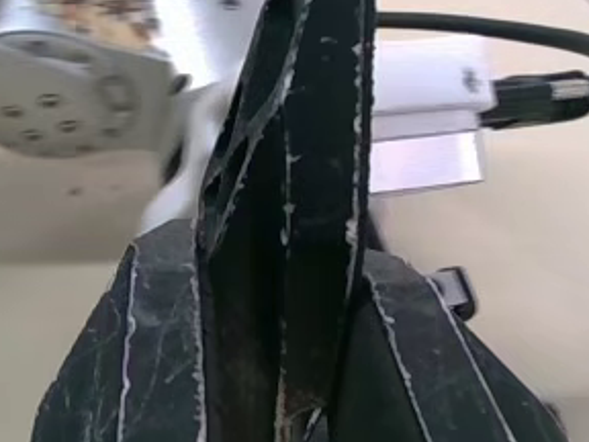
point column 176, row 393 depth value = 6.2 cm
